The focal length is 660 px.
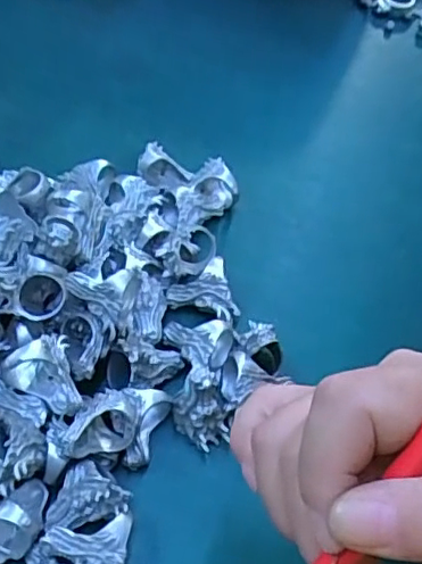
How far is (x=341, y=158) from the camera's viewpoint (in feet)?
1.491

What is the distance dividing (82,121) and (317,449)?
346mm

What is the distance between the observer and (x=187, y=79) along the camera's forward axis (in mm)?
493

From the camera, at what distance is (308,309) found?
0.376 m

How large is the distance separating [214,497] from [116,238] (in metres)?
0.154

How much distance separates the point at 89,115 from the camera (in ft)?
1.517

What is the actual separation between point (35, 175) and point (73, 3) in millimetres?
215

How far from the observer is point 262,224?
41.4 cm

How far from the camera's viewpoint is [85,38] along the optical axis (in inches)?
19.78

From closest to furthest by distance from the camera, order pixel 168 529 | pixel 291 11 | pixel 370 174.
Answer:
pixel 168 529
pixel 370 174
pixel 291 11

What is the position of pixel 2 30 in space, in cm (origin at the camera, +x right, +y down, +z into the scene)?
(-16.1, -19.3, 51.7)

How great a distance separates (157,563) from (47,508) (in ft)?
0.179

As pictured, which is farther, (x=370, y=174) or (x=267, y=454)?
(x=370, y=174)

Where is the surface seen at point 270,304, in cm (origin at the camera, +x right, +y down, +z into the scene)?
(3.3, 1.3, 37.6)

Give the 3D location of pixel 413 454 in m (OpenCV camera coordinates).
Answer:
(0.053, 0.045, 0.172)

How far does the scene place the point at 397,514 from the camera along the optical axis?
0.164 meters

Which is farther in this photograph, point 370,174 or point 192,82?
point 192,82

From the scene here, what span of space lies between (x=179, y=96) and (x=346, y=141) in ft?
0.400

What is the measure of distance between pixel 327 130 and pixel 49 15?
232mm

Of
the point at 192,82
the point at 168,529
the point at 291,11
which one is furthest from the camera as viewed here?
the point at 291,11

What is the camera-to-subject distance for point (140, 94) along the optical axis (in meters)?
0.481

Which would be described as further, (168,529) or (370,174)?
(370,174)

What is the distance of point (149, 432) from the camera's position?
0.318 m
